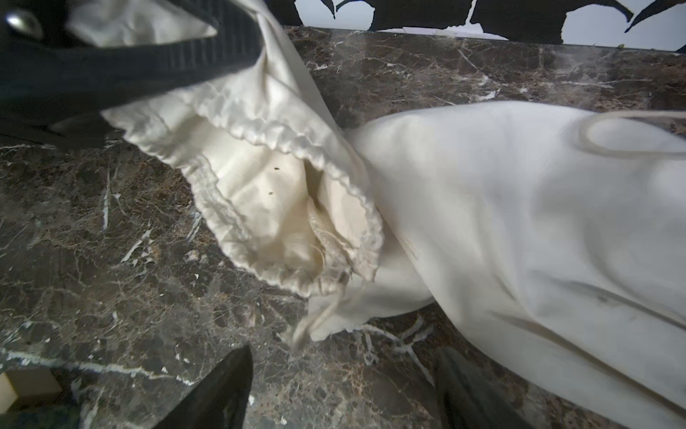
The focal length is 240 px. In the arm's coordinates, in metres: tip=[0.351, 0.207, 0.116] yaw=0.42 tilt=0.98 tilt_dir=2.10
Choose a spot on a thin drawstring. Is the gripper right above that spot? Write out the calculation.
Thin drawstring: pixel (594, 148)
Going straight down, the gripper lands at: (361, 360)
Error right in the image ~ 0.128 m
Error up in the image ~ 0.088 m
Image right, in the arm's axes = (cos(yaw), sin(yaw)) = (cos(0.42), sin(0.42)) = (0.913, 0.408)
Image up, in the arm's axes = (-sin(yaw), cos(yaw)) = (-0.408, 0.913)
Move = error right * image right + error up * image up = 0.128 * (0.913, 0.408) + 0.088 * (-0.408, 0.913) = (0.081, 0.133) m
Goal = tip + move = (0.351, 0.207) + (0.081, 0.133) = (0.432, 0.340) m
Length of the move = sqrt(0.081**2 + 0.133**2) = 0.156 m
Lined up (within 0.02 m)? 0.156 >= 0.02, so no
